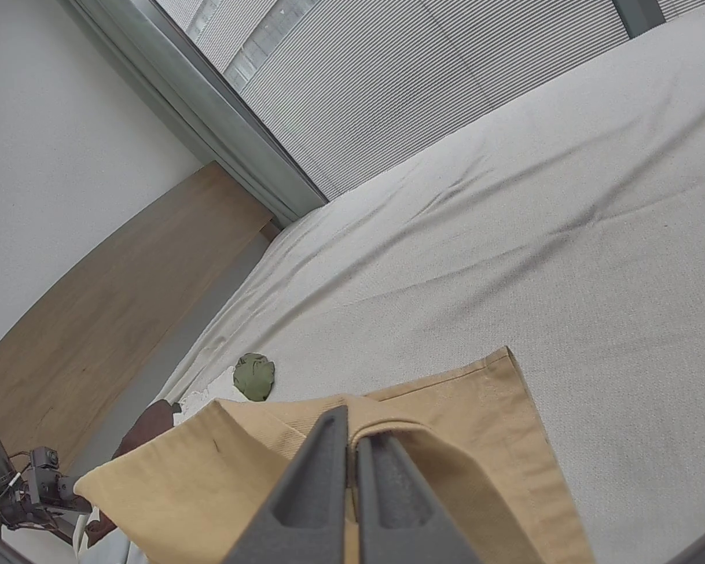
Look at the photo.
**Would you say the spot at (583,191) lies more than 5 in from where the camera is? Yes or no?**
yes

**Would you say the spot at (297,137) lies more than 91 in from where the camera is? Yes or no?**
no

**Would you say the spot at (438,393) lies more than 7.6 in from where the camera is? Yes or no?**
yes

